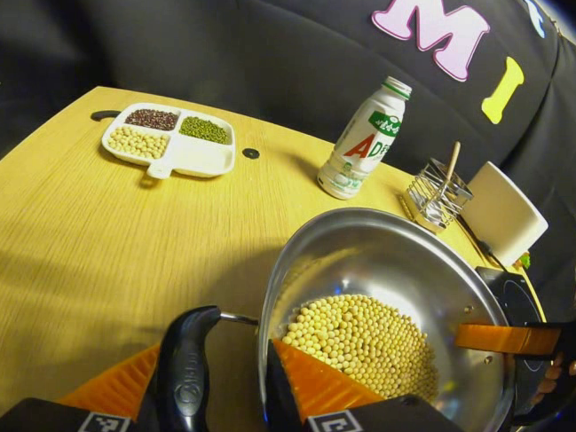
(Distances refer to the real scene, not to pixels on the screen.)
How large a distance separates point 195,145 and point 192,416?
0.307 metres

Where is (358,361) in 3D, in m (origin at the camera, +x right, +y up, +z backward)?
(0.065, -0.131, -0.200)

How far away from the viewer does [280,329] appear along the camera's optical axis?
190 mm

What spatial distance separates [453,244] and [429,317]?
0.881 ft

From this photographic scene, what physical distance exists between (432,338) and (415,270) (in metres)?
0.089

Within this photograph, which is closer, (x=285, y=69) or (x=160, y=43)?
(x=160, y=43)

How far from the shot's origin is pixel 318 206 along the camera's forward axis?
36.3 cm

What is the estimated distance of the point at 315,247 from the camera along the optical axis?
204mm

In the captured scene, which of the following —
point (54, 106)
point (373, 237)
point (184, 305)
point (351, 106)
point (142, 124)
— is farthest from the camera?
point (351, 106)

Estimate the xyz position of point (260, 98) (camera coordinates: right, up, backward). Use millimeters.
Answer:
(-46, 282, -551)

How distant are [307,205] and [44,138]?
0.336 m

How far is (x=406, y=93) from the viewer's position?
31.2cm

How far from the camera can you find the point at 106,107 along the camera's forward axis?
1.101 feet

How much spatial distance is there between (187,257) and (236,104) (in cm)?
45.3

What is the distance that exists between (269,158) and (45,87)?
1.552ft

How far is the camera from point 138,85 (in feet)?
1.411

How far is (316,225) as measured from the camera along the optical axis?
0.639 ft

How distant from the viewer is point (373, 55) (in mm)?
535

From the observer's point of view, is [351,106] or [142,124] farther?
[351,106]

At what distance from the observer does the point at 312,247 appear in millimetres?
202

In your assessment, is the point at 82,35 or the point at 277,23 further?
the point at 277,23

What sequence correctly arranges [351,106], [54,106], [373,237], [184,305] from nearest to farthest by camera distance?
[184,305], [373,237], [54,106], [351,106]

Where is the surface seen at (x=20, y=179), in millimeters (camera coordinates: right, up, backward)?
(-243, 42, -175)
